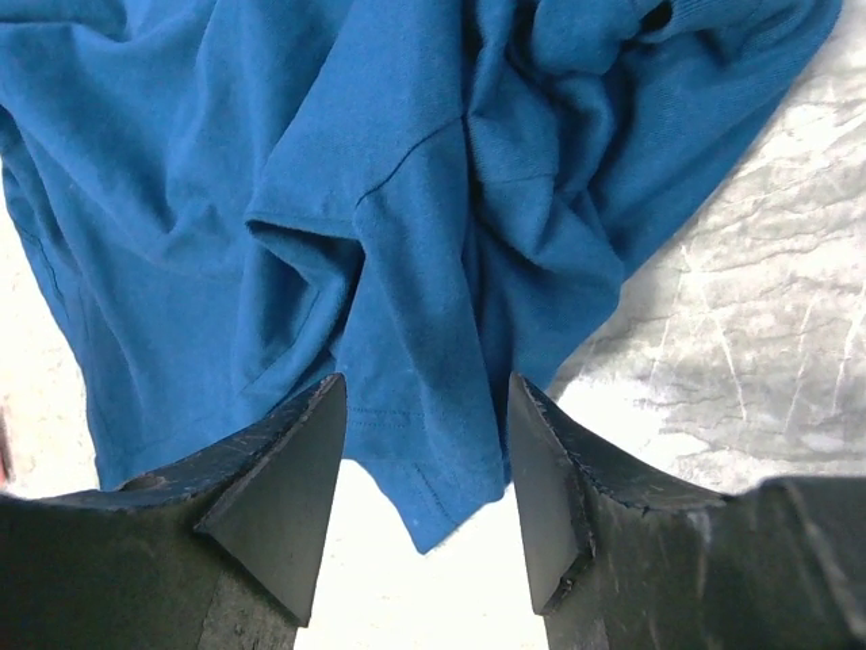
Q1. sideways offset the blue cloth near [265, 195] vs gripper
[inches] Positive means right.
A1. -2.1

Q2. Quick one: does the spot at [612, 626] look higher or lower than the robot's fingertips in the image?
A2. lower

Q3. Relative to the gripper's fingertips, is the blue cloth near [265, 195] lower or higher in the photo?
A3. higher

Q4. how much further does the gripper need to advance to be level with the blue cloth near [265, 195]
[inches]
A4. 2.4

